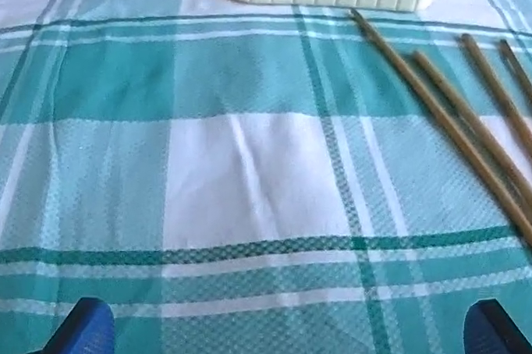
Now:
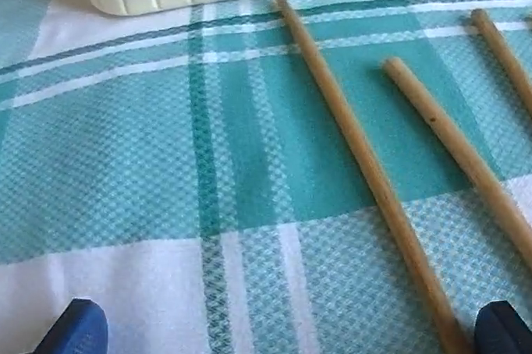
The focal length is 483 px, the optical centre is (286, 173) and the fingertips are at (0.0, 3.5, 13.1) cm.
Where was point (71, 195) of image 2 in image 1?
[237, 88]
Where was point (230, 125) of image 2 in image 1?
[328, 68]
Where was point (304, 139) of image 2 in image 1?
[371, 81]
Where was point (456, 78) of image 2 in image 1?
[452, 66]
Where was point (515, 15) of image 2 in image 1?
[488, 40]
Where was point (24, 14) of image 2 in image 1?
out of view
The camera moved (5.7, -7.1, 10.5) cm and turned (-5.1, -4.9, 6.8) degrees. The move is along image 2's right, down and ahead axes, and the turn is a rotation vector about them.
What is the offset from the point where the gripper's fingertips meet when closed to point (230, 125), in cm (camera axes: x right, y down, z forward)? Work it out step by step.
Match in image 1: (328, 68)
Lens distortion: small
With the camera's turn undone = (328, 68) rotated by (5.1, 4.9, -6.8) degrees = (356, 14)
Shift in x = 356 − 230 = 126 px
Pixels from centre = 356 − 286 = 70 px
Depth = (focal length × move right − pixels from centre × move ahead) ÷ shift = (483 × 5.7 − 70 × 10.5) ÷ 126 = (2753.1 − 735) ÷ 126 = 2018.1 ÷ 126 = 16.0 cm
Right of the camera = (x − centre x) × depth ÷ focal length = (230 − 286) × 16.0 ÷ 483 = -1.9 cm
Down from the camera = (y − centre y) × depth ÷ focal length = (125 − 173) × 16.0 ÷ 483 = -1.6 cm
Offset = (right, down, depth) − fingertips = (-1.9, -1.6, 16.0) − (0.0, 3.5, 13.1) = (-1.9, -5.1, 2.9) cm
Is that point where the fingertips would close? no
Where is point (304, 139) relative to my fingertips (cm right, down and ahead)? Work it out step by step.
Match in image 1: (371, 81)
Lens distortion: small
With the camera's turn undone = (371, 81) rotated by (5.1, 4.9, -6.8) degrees = (402, 21)
Shift in y = 21 − 139 = -118 px
Pixels from centre = 21 − 173 = -152 px
Depth = (focal length × move down − pixels from centre × move ahead) ÷ shift = (483 × (-7.1) − (-152) × 10.5) ÷ (-118) = (-3429.3 − (-1596)) ÷ (-118) = -1833.3 ÷ (-118) = 15.5 cm
Right of the camera = (x − centre x) × depth ÷ focal length = (304 − 286) × 15.5 ÷ 483 = 0.6 cm
Down from the camera = (y − centre y) × depth ÷ focal length = (139 − 173) × 15.5 ÷ 483 = -1.1 cm
Offset = (right, down, depth) − fingertips = (0.6, -1.1, 15.5) − (0.0, 3.5, 13.1) = (0.6, -4.6, 2.4) cm
Is that point where the fingertips would close? no
